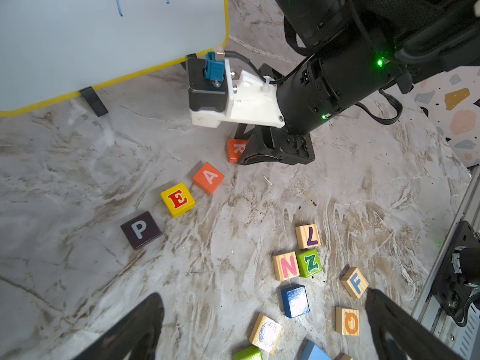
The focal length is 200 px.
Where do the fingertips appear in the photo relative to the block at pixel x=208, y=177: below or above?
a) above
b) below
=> b
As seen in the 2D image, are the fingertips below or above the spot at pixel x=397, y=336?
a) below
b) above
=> b
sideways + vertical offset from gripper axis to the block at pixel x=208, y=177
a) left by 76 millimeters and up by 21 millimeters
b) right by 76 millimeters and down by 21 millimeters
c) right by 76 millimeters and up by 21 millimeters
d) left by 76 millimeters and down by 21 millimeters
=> d
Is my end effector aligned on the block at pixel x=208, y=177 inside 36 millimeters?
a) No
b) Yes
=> a
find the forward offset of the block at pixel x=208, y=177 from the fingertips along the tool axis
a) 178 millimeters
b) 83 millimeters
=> a
